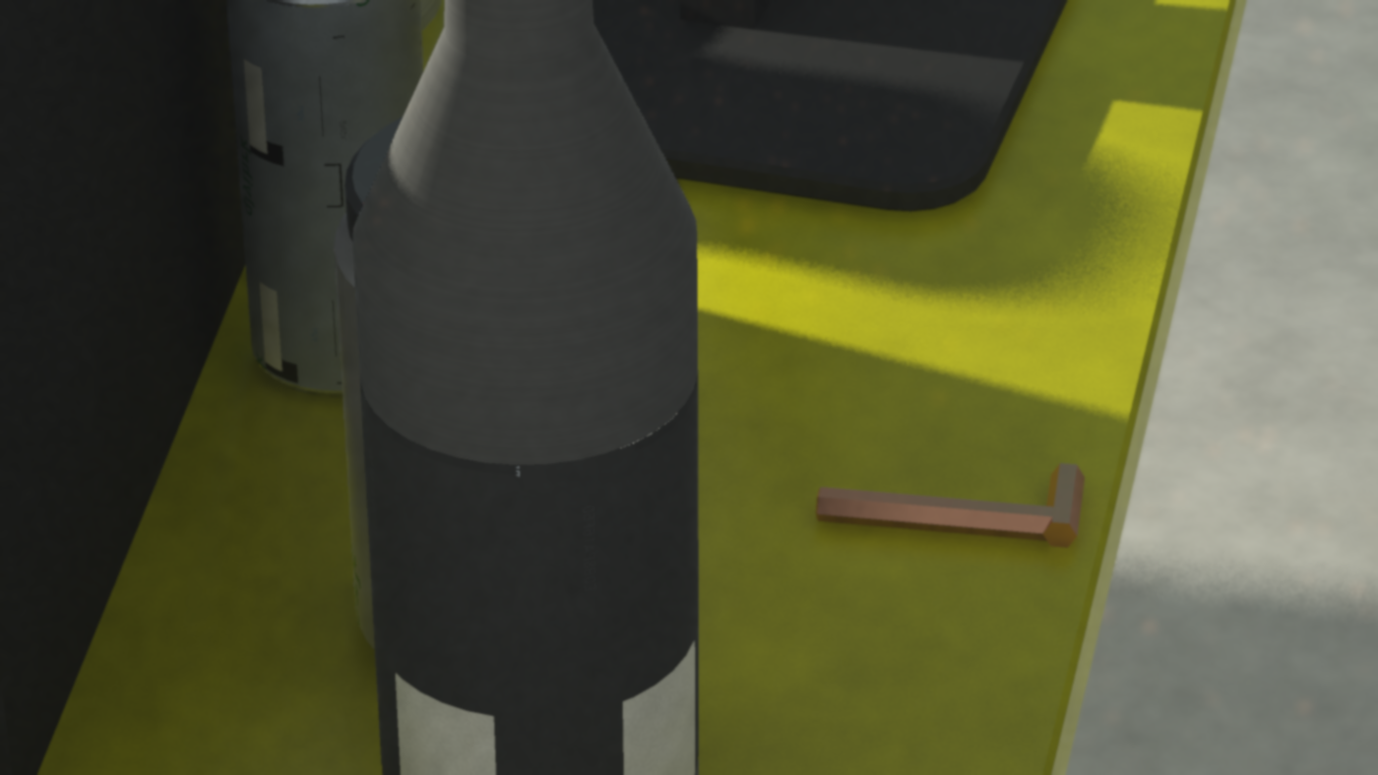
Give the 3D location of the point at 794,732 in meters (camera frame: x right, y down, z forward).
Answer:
(0.027, 0.088, 1.079)

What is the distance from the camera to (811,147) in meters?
1.30

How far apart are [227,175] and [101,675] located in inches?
7.59

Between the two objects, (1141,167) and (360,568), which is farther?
(1141,167)

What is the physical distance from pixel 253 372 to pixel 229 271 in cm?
4.2

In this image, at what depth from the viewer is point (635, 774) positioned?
97.5cm

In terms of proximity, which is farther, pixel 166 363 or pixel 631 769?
pixel 166 363

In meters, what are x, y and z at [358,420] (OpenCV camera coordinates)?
(-0.083, 0.008, 1.059)

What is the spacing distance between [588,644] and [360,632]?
0.589 ft

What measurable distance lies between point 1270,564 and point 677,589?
5.194ft

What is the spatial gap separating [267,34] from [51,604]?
174mm

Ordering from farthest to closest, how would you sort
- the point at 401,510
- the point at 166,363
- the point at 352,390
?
the point at 166,363 > the point at 352,390 > the point at 401,510

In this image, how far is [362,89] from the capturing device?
1148 mm

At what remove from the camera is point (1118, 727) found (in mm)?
2374

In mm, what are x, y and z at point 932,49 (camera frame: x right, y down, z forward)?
(78, -109, 1354)

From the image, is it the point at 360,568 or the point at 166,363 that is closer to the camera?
the point at 360,568

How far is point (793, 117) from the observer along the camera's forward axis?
1.32 metres

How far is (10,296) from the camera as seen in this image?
100.9 centimetres

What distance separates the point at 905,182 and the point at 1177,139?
0.10 meters

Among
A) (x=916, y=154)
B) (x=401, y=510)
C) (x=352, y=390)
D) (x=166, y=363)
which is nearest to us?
(x=401, y=510)

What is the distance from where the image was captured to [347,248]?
1.04 metres

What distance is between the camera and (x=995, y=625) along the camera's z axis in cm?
111.6

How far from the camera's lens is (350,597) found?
3.697 ft
